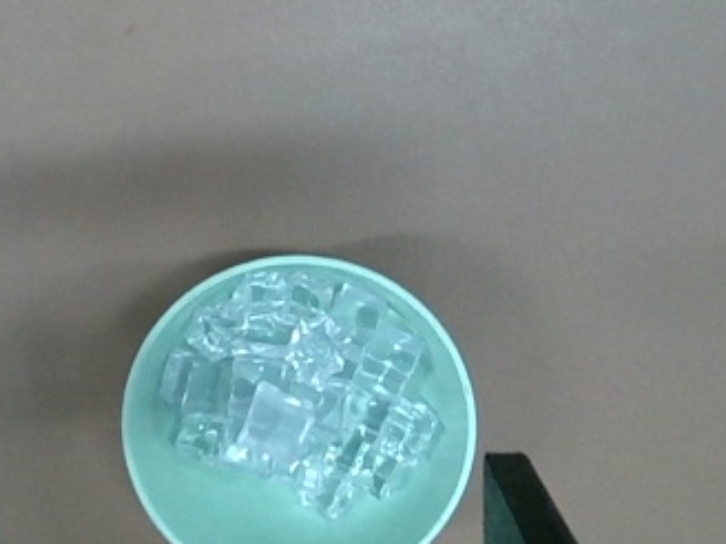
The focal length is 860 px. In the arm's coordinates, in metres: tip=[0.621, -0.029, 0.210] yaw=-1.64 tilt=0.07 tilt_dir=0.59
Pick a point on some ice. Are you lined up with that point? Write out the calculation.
Ice: at (299, 392)
Where the gripper would land: (283, 280)
Offset right in the picture ≈ 0.006 m
Offset up in the picture ≈ -0.048 m
Picture right, in the arm's axes = (cos(yaw), sin(yaw)) = (cos(-1.64), sin(-1.64)) = (-0.069, -0.998)
Picture up, in the arm's axes = (-sin(yaw), cos(yaw)) = (0.998, -0.069)
Move = offset right · picture right + offset up · picture up = 0.006 · (-0.069, -0.998) + (-0.048) · (0.998, -0.069) = (-0.048, -0.003) m
New position = tip + move = (0.621, -0.029) + (-0.048, -0.003) = (0.573, -0.032) m
Length of the move = √((-0.048)² + (-0.003)²) = 0.048 m
Lined up (within 0.02 m)? 0.048 ≥ 0.02, so no
